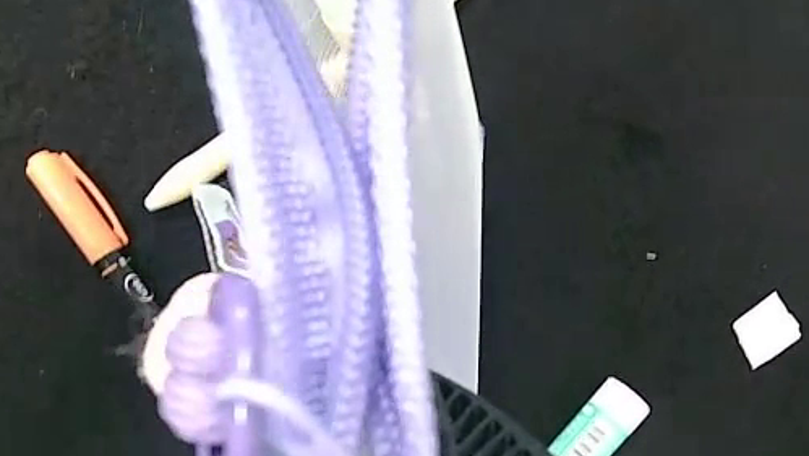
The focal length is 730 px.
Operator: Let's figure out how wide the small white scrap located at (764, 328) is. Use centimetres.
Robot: about 2.4 cm
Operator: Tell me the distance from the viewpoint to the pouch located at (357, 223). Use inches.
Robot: about 4.0 in
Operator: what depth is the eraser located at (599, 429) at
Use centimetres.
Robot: about 28.2 cm
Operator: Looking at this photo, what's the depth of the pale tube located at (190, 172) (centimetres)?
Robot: about 26.5 cm
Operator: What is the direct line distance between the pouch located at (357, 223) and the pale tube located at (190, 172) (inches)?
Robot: about 7.2 in
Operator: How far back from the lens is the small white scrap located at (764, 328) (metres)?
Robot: about 0.297 m
